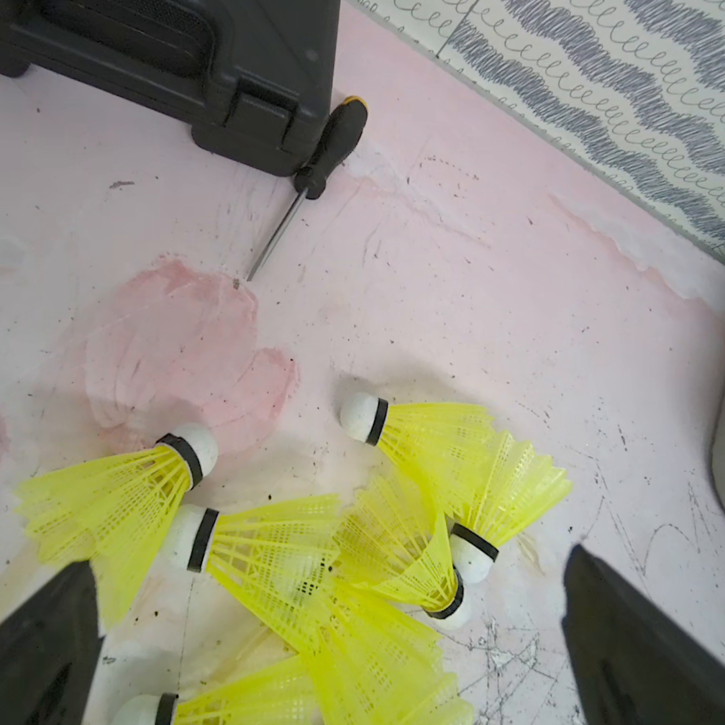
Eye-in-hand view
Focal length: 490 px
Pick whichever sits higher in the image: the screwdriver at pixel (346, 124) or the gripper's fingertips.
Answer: In the image, the screwdriver at pixel (346, 124) appears higher than the gripper's fingertips.
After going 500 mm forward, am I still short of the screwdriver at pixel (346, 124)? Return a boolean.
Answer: false
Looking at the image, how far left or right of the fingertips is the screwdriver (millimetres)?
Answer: 9 mm to the right, approximately.
